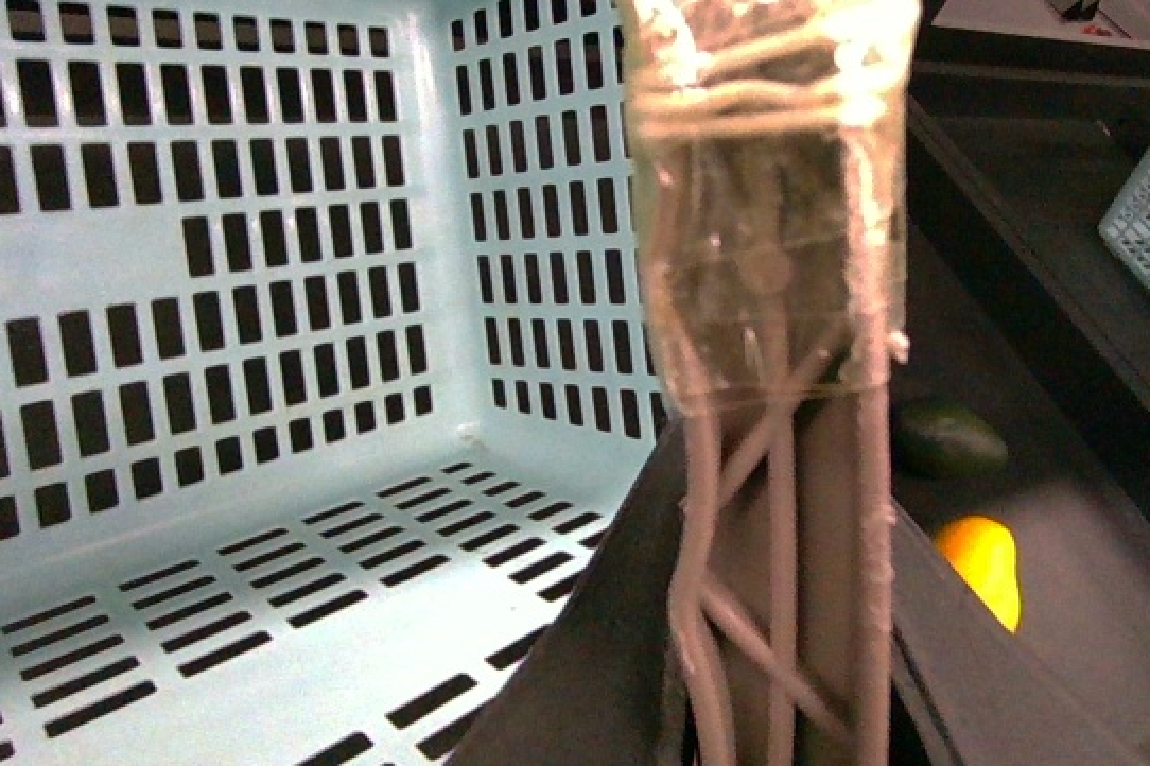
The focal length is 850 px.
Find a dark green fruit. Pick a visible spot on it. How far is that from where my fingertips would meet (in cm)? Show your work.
Where the fingertips would meet: pixel (737, 446), depth ~ 10.2 cm
Dark green fruit: pixel (951, 436), depth ~ 67.7 cm
Ahead = object depth - fingertip depth = 67.7 - 10.2 = 57.5 cm
Right of the fingertips ~ 22.2 cm
Down from the fingertips ~ 11.3 cm
Distance = sqrt(ahead**2 + right**2 + down**2) = sqrt(57.5**2 + 22.2**2 + 11.3**2) = 62.7 cm
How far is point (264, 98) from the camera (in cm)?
31.4
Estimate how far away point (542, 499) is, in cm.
32.2
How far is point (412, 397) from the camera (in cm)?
35.5
